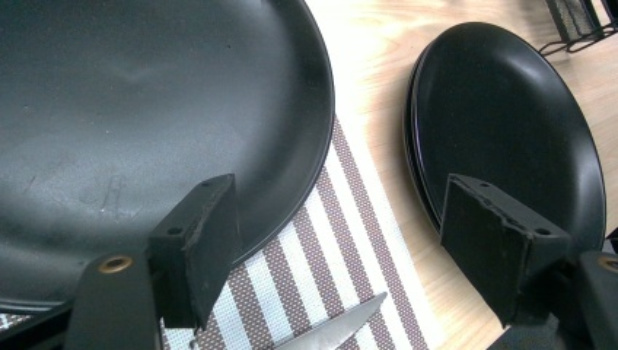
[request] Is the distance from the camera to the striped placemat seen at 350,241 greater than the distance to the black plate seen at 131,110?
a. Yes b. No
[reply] a
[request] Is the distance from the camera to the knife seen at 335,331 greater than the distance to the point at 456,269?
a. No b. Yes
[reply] a
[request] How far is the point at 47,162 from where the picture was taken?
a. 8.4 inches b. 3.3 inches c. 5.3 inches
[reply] c
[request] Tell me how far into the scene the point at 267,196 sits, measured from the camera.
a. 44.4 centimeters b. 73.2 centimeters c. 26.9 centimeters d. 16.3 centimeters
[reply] d
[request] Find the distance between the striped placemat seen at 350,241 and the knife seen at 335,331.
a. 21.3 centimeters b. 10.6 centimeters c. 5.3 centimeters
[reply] c
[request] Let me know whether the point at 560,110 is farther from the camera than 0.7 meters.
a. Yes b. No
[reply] b
